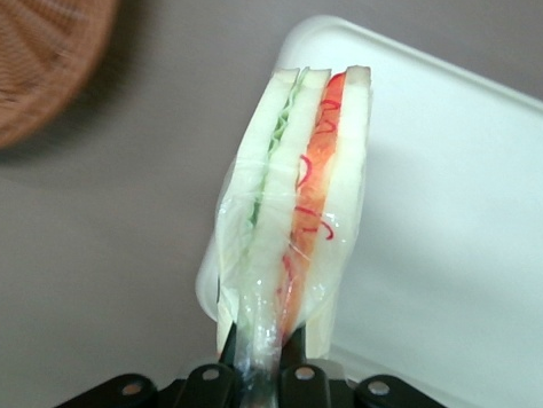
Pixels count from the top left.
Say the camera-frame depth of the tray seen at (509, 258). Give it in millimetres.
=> Somewhere near 340 mm.
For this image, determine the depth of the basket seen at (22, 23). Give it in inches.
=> The depth is 14.2 in.
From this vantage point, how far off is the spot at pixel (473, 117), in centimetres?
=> Maybe 32.5 cm.
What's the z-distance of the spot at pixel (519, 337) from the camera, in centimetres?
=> Looks like 35.0 cm.
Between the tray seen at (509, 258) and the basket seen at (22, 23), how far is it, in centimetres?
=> Approximately 42.7 cm.
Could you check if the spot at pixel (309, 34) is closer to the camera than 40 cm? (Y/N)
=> Y
